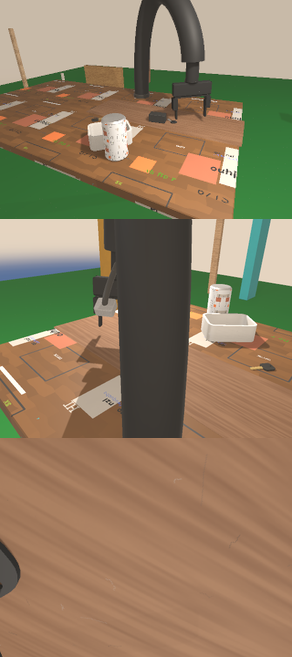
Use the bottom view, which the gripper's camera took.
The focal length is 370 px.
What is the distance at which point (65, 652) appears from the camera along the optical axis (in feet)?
0.475

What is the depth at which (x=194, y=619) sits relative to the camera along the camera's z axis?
0.132 m

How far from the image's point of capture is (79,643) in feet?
0.464

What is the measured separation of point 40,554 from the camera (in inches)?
4.79

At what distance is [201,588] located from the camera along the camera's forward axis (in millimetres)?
125

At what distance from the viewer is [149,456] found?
103 mm

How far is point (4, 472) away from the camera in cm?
10.8

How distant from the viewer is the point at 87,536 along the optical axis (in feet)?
0.385

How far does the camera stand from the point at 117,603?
0.130 meters
